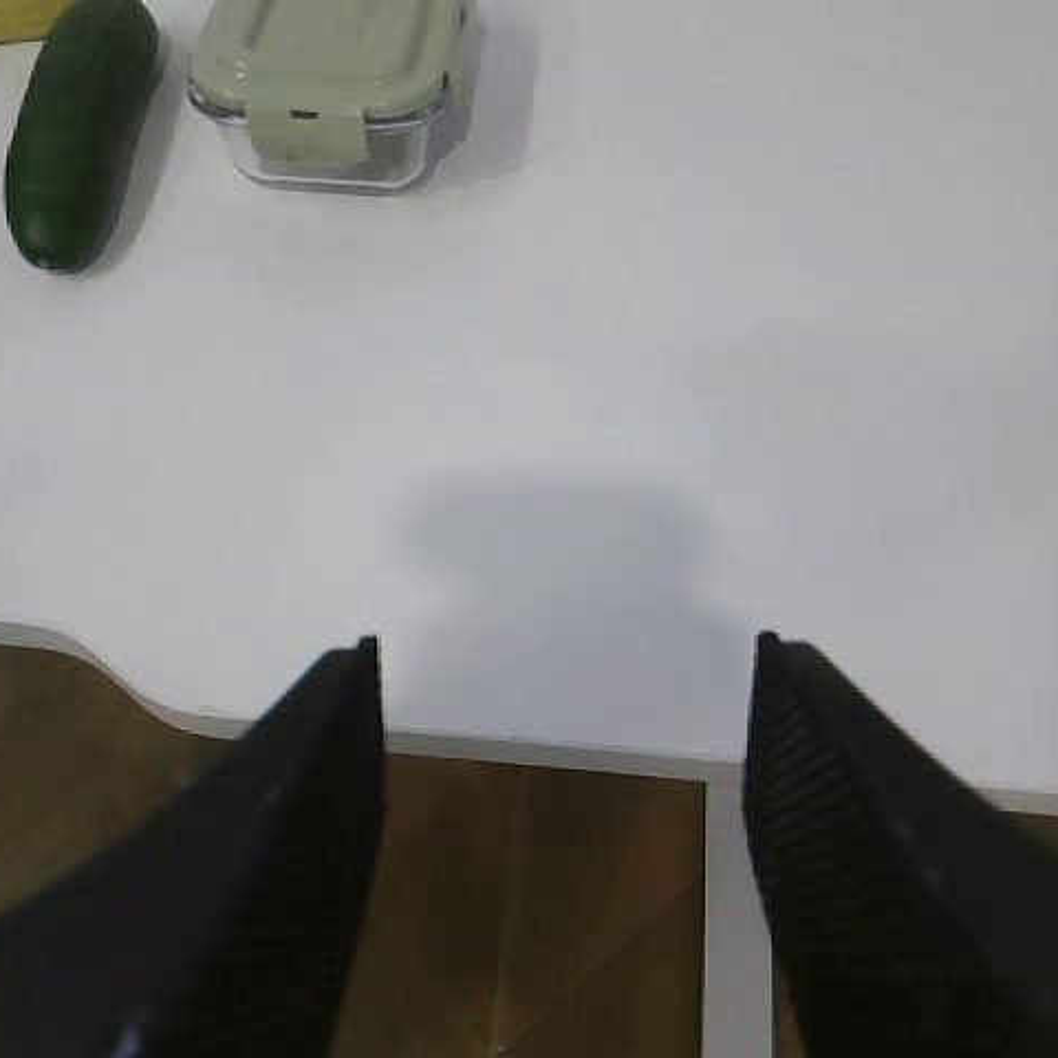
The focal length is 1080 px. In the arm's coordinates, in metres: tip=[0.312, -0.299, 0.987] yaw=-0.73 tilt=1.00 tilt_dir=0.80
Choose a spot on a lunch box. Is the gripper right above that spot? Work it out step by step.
Lunch box: pixel (331, 89)
Going straight down, the gripper lands at: (509, 995)
Offset right in the picture ≈ -0.072 m
Offset up in the picture ≈ 0.316 m
Picture right, in the arm's axes = (cos(yaw), sin(yaw)) = (cos(-0.73), sin(-0.73)) = (0.745, -0.667)
Picture up, in the arm's axes = (-sin(yaw), cos(yaw)) = (0.667, 0.745)
Move = offset right × picture right + offset up × picture up = -0.072 × (0.745, -0.667) + 0.316 × (0.667, 0.745) = (0.157, 0.283) m
Target = tip + move = (0.312, -0.299) + (0.157, 0.283) = (0.469, -0.016) m
Length of the move = √(0.157² + 0.283²) = 0.324 m
Lined up (within 0.02 m)? 0.324 ≥ 0.02, so no
